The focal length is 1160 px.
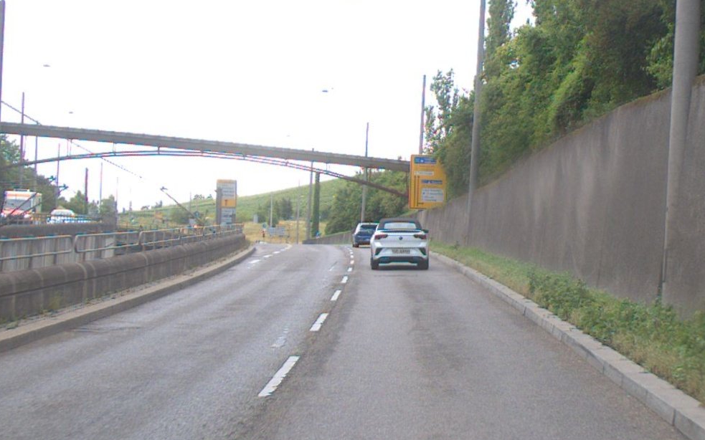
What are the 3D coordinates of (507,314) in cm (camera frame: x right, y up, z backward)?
(259, -151, -1921)

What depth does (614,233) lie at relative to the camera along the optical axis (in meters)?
19.9

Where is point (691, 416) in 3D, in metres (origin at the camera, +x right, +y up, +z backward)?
(2.50, -1.39, -8.35)

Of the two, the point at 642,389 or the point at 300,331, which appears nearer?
the point at 642,389

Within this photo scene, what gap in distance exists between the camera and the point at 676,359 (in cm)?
1025

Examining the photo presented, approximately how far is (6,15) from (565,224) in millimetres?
13490

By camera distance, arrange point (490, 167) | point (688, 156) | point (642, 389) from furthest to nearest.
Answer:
point (490, 167)
point (688, 156)
point (642, 389)

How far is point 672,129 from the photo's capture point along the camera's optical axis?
16420 mm

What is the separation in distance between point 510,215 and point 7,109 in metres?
22.2

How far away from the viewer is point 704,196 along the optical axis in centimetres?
1421

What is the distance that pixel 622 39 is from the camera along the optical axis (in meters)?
26.9

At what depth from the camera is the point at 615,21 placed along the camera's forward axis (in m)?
24.5

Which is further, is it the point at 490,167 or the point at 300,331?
the point at 490,167

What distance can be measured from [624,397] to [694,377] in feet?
2.76

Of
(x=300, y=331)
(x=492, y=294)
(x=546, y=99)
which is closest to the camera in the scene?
(x=300, y=331)

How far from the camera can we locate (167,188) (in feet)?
147

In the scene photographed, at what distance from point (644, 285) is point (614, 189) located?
354 centimetres

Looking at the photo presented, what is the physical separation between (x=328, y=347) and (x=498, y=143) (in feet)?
119

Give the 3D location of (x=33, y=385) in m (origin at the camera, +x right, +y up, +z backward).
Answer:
(-2.95, -1.46, -11.16)

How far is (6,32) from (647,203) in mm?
9490

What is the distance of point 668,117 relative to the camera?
16894mm

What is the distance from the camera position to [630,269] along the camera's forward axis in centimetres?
1807

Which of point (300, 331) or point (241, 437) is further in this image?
point (300, 331)
